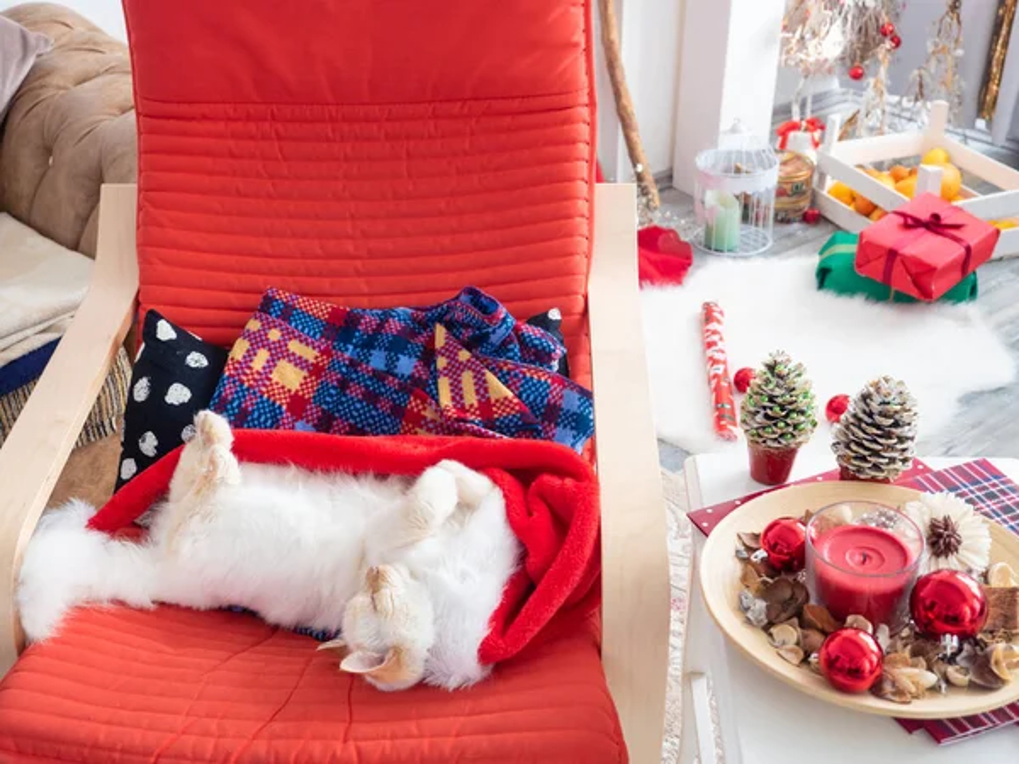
**Tell me if the red gift box @ (924, 247) would slide into a 1.3 feet opening without touching the sides.**
Yes.

**Longest side of the green gift wrap @ (863, 286) — how long? Spell it out.**
One foot.

**Work out how far the green gift wrap @ (863, 286) is from the camera's viewpoint. Spell it out.**
Nine feet.

